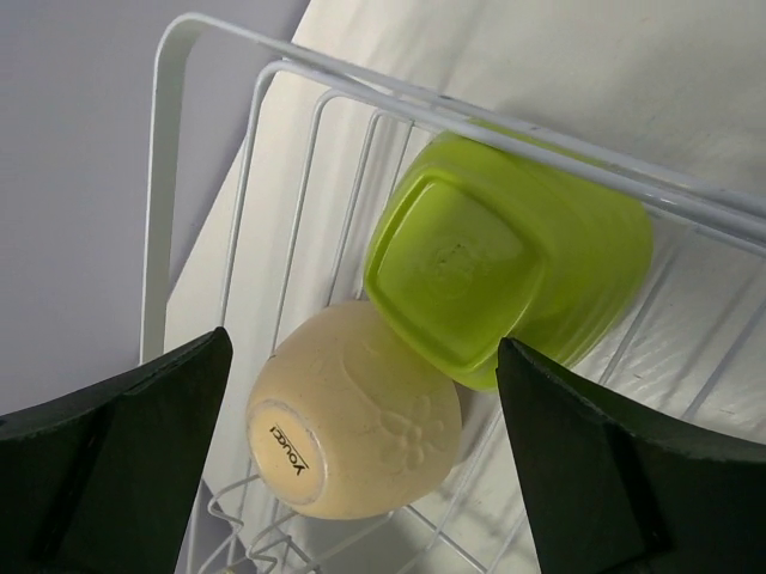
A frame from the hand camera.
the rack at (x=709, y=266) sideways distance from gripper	Right 0.126 m
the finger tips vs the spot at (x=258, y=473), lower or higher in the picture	Higher
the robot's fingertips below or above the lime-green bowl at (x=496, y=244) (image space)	Below
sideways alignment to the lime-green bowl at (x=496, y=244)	Right 0.041 m
